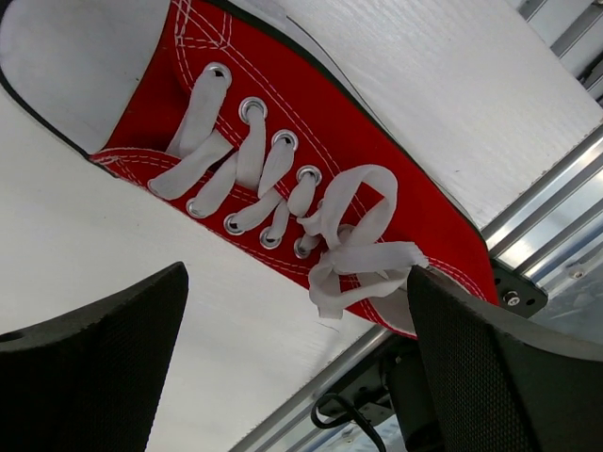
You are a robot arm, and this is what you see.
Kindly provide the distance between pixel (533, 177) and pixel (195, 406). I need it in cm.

30.7 centimetres

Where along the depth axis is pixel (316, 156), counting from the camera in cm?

13.7 centimetres

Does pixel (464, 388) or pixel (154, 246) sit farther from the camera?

Pixel (154, 246)

